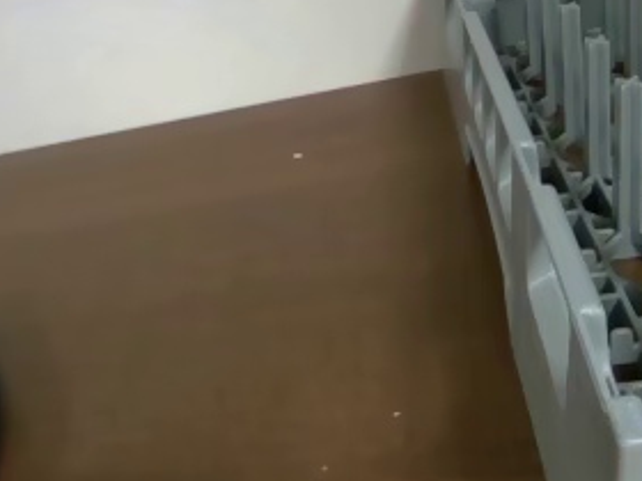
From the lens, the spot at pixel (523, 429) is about 30.3 cm away.
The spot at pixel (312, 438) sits 32.0 cm from the camera.
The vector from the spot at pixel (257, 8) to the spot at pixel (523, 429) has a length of 39.7 cm.
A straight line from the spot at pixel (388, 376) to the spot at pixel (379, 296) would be 5.7 cm long.
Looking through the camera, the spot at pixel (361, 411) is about 32.7 cm away.
